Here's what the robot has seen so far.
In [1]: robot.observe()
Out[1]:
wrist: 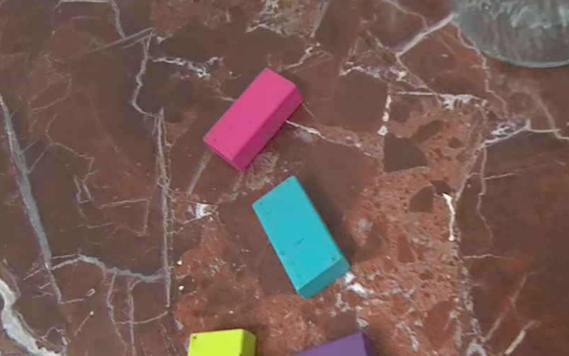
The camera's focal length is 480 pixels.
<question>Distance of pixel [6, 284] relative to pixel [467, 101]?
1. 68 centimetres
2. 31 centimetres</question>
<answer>2</answer>
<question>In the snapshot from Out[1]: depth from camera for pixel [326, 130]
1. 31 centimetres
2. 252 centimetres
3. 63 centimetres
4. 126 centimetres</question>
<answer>1</answer>
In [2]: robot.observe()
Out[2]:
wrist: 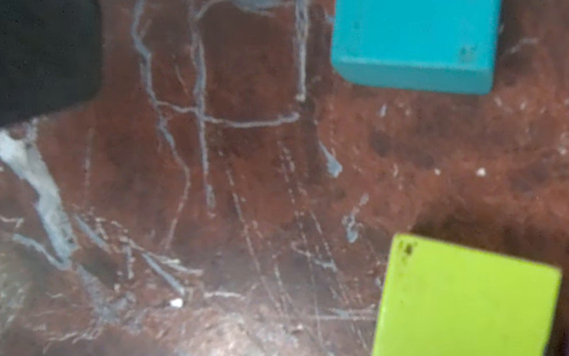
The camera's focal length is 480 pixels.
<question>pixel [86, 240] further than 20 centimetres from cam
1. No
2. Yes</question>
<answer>1</answer>
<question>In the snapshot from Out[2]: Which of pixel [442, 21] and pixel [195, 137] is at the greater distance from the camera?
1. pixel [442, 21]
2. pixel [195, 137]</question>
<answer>2</answer>
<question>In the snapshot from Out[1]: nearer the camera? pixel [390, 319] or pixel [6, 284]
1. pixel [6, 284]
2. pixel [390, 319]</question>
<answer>2</answer>
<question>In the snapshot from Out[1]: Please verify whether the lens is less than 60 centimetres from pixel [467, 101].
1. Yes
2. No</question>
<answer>1</answer>
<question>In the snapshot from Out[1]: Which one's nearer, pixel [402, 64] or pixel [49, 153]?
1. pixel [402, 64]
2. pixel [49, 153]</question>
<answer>1</answer>
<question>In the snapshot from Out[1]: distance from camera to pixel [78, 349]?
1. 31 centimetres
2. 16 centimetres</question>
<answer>1</answer>
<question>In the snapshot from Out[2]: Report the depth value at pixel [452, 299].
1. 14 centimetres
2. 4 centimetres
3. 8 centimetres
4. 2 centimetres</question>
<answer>3</answer>
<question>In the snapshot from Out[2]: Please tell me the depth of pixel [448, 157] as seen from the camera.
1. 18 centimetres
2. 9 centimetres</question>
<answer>2</answer>
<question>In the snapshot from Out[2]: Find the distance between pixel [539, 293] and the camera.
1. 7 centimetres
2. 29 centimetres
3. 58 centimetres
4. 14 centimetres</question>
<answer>1</answer>
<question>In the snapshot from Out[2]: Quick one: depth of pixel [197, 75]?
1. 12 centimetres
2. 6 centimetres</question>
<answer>1</answer>
